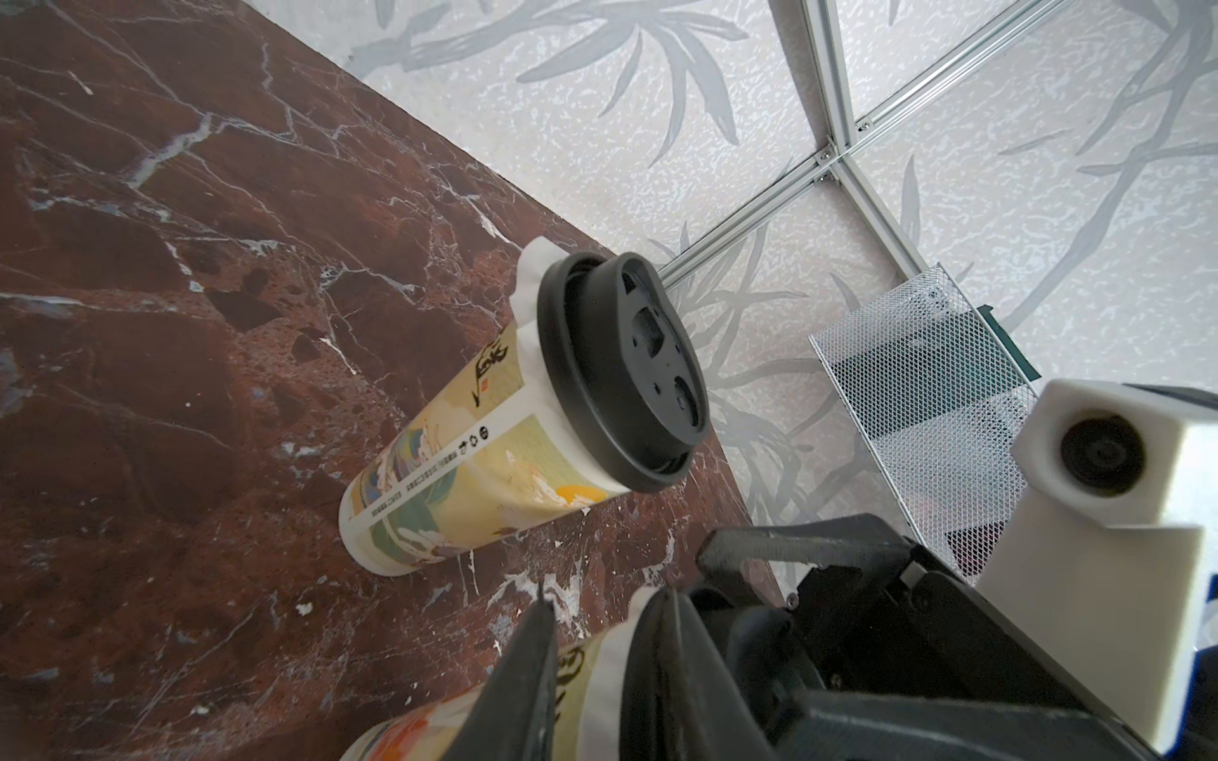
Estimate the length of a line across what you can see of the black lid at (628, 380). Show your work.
Real size ≈ 8.4 cm
Opposite edges: (574, 254), (672, 483)
Size in the image = √((672 - 574)² + (483 - 254)²) = 249 px
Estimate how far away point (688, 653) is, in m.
0.07
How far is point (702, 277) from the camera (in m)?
0.87
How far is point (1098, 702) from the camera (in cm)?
11.0
